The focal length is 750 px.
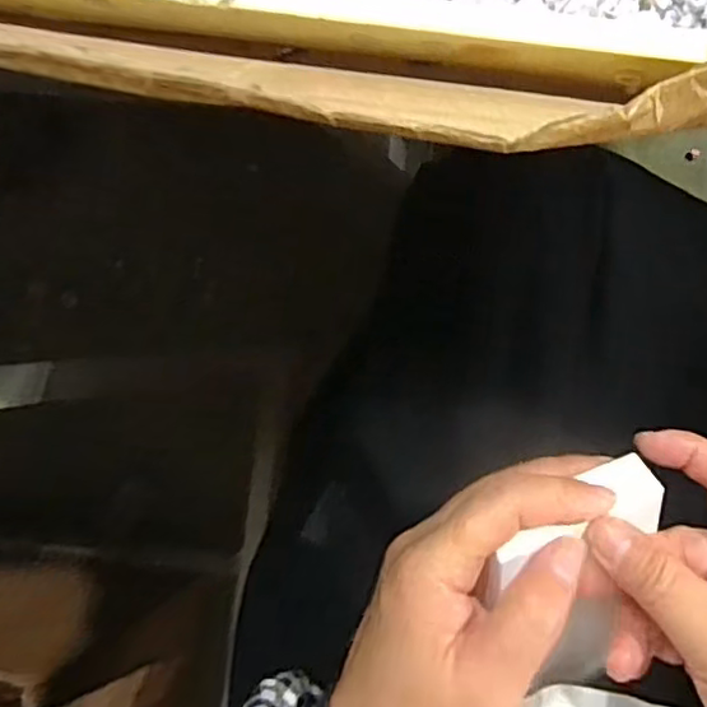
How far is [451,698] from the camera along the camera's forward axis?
0.830 feet

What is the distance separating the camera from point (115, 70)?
227 mm

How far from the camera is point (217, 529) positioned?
3.510 feet

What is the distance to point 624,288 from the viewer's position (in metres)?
0.426

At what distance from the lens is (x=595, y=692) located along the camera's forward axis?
0.313 m

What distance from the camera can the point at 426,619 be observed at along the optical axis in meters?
0.262

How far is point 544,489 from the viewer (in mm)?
269

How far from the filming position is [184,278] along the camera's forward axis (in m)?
1.120

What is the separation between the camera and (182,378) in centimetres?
112.9

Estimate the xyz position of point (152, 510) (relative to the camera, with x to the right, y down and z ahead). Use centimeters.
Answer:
(-23.0, 17.7, 107.4)

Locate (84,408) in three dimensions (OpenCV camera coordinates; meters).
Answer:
(-0.337, 0.054, 1.144)
